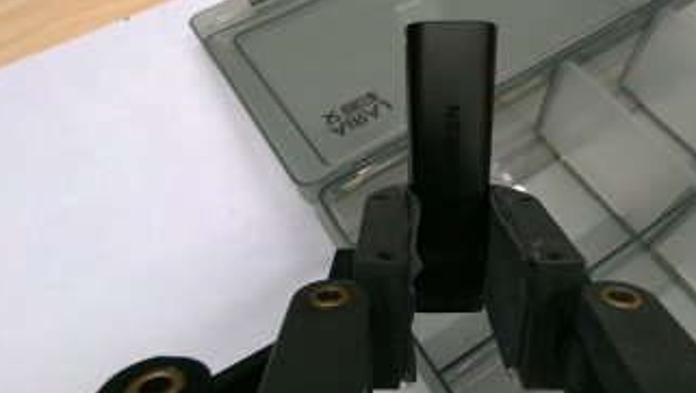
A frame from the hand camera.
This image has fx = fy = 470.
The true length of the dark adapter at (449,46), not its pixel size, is 7 centimetres.
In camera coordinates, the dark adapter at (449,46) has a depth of 9 centimetres.
